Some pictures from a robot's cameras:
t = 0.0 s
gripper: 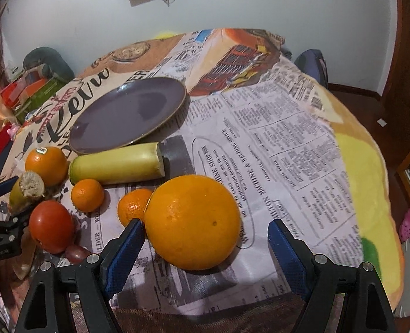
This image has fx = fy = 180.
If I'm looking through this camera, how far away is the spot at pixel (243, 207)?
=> 5.5 in
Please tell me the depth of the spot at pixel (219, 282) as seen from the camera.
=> 4.3 in
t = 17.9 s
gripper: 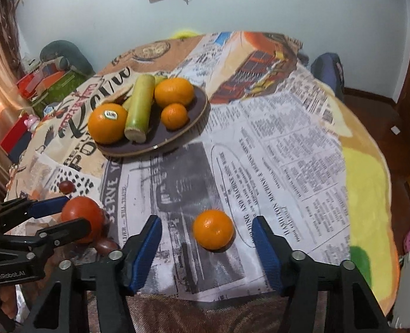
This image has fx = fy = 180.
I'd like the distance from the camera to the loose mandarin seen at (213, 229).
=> 5.3 in
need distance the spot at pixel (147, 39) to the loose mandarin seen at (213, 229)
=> 58.4 in
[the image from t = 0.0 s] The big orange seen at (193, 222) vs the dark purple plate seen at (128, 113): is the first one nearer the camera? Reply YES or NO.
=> YES
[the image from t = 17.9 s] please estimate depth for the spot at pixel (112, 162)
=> 9.3 in
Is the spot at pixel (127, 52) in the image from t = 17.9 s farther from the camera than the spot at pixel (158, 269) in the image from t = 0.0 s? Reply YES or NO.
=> YES
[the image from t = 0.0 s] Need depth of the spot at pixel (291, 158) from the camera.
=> 6.5 in
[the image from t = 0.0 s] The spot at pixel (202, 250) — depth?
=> 3.5 in
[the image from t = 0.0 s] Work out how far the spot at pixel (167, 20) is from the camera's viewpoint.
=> 37.8 in
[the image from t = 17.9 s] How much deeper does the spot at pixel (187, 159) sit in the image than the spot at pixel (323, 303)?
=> 5.2 in
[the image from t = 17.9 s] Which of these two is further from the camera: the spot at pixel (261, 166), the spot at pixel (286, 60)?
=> the spot at pixel (286, 60)
